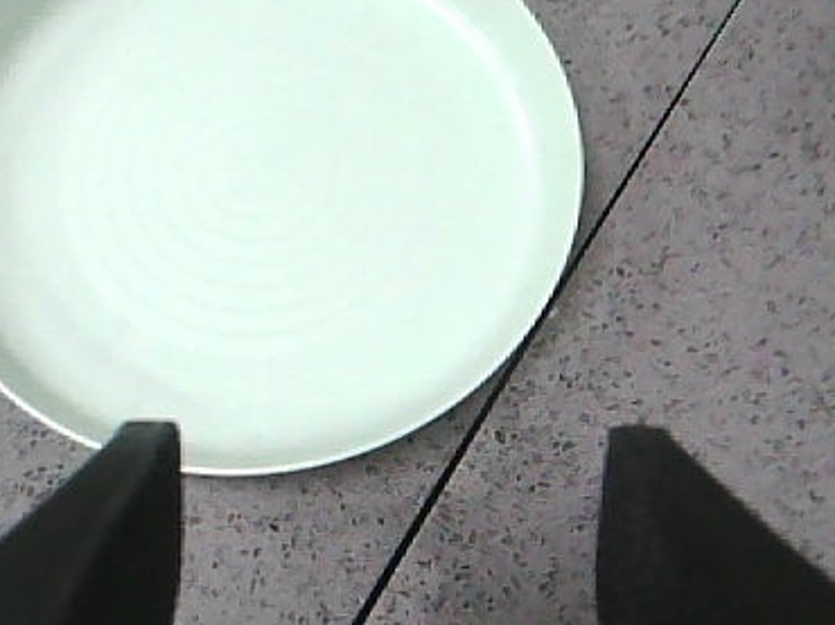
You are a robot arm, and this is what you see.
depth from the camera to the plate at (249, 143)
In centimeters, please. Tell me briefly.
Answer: The plate at (249, 143) sits about 33.8cm away.
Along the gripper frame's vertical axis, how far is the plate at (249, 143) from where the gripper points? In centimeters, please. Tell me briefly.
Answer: It's 2.7cm down.
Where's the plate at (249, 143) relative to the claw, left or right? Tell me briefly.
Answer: Left, as far as I can tell.
